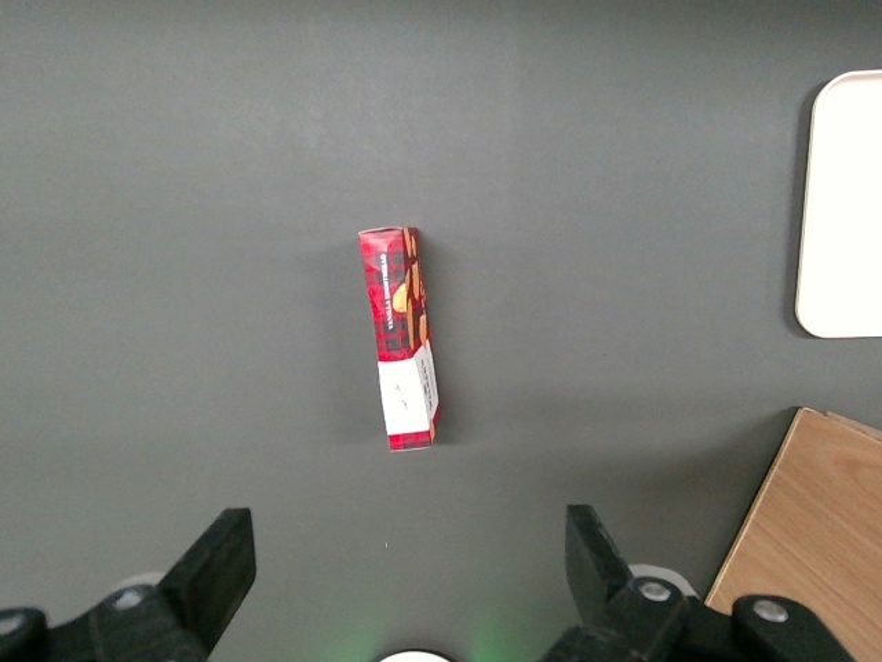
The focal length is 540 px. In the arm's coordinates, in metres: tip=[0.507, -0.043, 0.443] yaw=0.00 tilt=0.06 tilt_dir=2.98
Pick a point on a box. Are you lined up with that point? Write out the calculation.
Box: pixel (390, 248)
Where the gripper would land: (453, 323)
Gap right in the picture ≈ -0.053 m
Gap up in the picture ≈ 0.082 m
Picture right, in the arm's axes = (cos(yaw), sin(yaw)) = (cos(0.00), sin(0.00)) = (1.000, 0.000)
Picture up, in the arm's axes = (-sin(yaw), cos(yaw)) = (0.000, 1.000)
Move = gap right × picture right + gap up × picture up = -0.053 × (1.000, 0.000) + 0.082 × (0.000, 1.000) = (-0.053, 0.082) m
Goal = tip + move = (0.507, -0.043) + (-0.053, 0.082) = (0.454, 0.039) m
Distance to move = √((-0.053)² + 0.082²) = 0.098 m
Lined up (within 0.02 m)? 0.098 ≥ 0.02, so no
